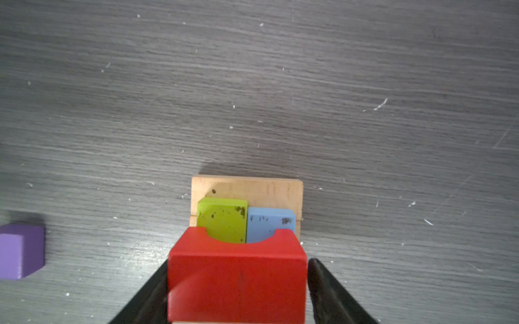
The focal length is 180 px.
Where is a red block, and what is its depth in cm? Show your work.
Pixel: (231, 282)
Edge pixels: (168, 274), (306, 276)
Apparent size = √((306 - 168)² + (276 - 274)²) = 138 px
True size ≈ 5.9 cm
Depth = focal length · true size / apparent size = 180 · 5.9 / 138 = 7.7 cm
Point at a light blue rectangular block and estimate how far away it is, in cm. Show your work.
Pixel: (267, 219)
Edge pixels: (247, 224), (295, 227)
Apparent size = √((295 - 247)² + (227 - 224)²) = 48 px
True size ≈ 2.9 cm
Depth = focal length · true size / apparent size = 180 · 2.9 / 48 = 10.9 cm
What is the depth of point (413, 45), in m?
0.13
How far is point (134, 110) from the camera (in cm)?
13.5
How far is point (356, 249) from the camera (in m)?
0.14
